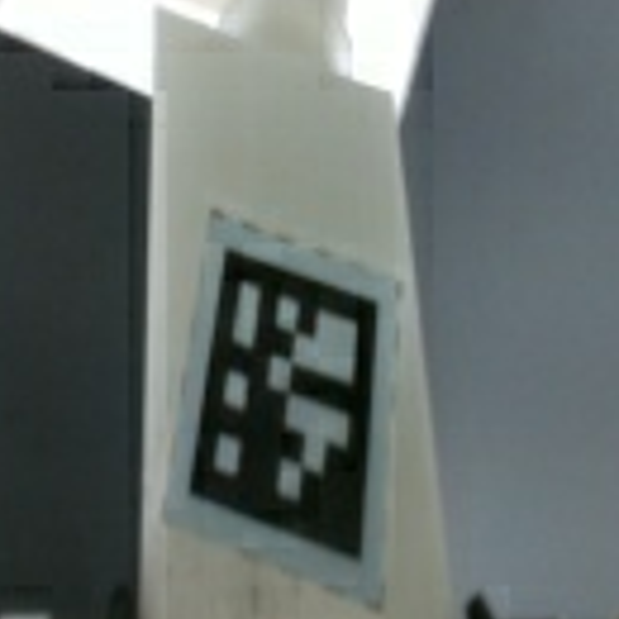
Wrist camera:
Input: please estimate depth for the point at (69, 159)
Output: 250mm
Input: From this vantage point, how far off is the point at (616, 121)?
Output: 229mm
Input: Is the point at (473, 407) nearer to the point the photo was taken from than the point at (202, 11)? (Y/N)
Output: N
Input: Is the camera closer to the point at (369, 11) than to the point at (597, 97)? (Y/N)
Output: Y
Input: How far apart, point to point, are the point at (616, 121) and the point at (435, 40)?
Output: 56mm
